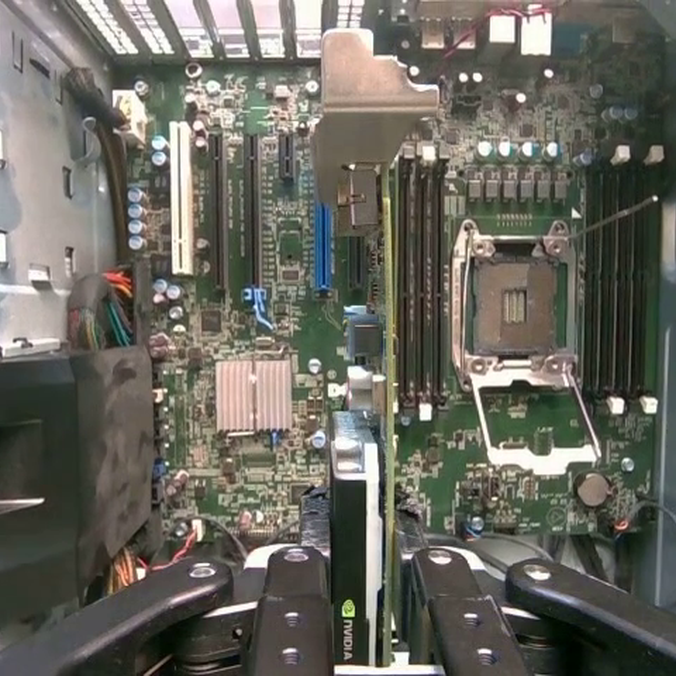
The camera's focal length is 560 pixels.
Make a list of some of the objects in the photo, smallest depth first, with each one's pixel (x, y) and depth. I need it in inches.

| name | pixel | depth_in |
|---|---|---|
| white expansion slot | [182, 227] | 12.5 |
| black RAM slot | [286, 141] | 12.7 |
| black RAM slot | [216, 195] | 12.8 |
| black RAM slot | [251, 186] | 12.8 |
| blue expansion slot | [323, 216] | 12.8 |
| black RAM slot | [404, 204] | 12.9 |
| black RAM slot | [418, 218] | 13.0 |
| black RAM slot | [357, 245] | 13.0 |
| black RAM slot | [438, 296] | 13.1 |
| green computer motherboard | [254, 349] | 13.1 |
| black RAM slot | [597, 235] | 13.1 |
| black RAM slot | [609, 261] | 13.2 |
| black RAM slot | [640, 314] | 13.2 |
| black RAM slot | [589, 338] | 13.3 |
| black RAM slot | [621, 338] | 13.3 |
| black cable | [583, 545] | 14.2 |

